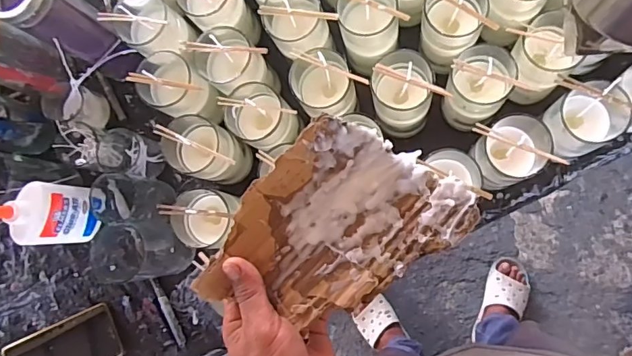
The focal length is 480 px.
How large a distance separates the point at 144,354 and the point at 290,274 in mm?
372

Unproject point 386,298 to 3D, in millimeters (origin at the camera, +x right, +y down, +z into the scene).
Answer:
(187, 317, 1241)

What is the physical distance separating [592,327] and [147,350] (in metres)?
1.059

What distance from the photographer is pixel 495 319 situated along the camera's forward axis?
1115 mm

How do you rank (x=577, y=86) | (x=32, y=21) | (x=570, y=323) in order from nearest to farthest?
(x=577, y=86), (x=32, y=21), (x=570, y=323)

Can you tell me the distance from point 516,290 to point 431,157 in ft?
2.722

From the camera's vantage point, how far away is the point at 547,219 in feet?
3.940

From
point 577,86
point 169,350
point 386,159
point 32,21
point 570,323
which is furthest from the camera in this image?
point 570,323

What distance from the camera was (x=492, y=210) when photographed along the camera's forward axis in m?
0.592

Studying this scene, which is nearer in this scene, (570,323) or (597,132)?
(597,132)

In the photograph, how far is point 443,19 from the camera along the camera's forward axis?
0.540 meters

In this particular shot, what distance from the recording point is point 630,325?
1143mm

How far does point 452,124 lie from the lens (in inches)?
23.25

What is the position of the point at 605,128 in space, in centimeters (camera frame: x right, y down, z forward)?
(31.3, -5.4, 50.2)

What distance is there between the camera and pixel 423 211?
1.140ft

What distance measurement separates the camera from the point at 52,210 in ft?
1.892

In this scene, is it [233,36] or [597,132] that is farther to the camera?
[233,36]

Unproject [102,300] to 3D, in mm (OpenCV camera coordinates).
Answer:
(-286, 165, 657)

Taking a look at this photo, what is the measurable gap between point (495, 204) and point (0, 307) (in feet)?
2.230

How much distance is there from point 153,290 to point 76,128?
0.232 m

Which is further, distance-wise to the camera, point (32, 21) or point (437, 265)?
point (437, 265)

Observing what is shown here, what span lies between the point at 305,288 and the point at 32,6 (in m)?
0.417

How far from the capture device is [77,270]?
0.677 meters
